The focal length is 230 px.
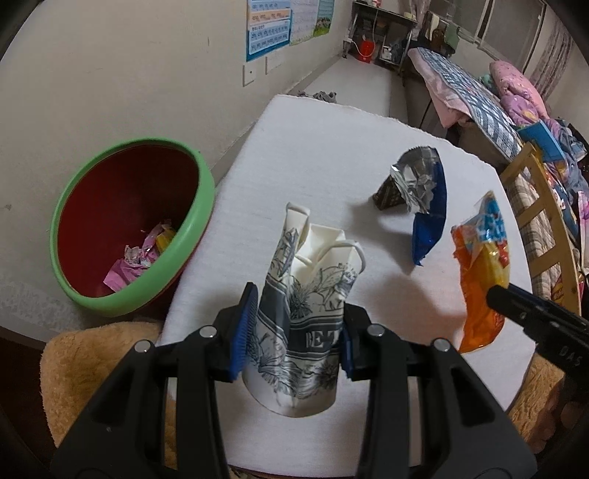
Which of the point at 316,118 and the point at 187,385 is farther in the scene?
the point at 316,118

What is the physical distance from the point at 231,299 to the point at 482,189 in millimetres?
467

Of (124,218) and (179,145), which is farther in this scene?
(124,218)

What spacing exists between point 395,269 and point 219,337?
0.665 ft

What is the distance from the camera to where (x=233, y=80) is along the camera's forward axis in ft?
2.046

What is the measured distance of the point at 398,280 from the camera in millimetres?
217

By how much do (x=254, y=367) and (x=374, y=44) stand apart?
2.873 metres

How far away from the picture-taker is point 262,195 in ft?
0.832

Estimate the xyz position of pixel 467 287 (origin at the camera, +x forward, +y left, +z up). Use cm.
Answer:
(13.4, -13.6, -4.4)

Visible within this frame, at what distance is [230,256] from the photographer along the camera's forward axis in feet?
0.699

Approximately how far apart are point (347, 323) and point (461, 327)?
0.716 feet

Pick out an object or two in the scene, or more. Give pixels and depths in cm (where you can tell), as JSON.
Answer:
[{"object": "white table", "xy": [313, 147], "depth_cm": 30.4}, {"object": "wooden chair", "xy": [557, 228]}, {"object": "small dark carton", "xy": [387, 193], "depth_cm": 24.1}, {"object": "tan fuzzy cushion", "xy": [96, 368]}, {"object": "blue foil-lined wrapper", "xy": [423, 195], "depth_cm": 19.5}]

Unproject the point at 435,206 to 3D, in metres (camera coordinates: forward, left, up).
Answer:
(0.190, -0.140, 0.025)

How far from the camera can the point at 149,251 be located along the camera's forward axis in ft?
1.146

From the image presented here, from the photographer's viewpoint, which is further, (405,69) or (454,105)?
(405,69)

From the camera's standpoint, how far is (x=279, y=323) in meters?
0.085

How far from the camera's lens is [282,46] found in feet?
2.550

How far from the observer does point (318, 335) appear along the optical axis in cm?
8.3
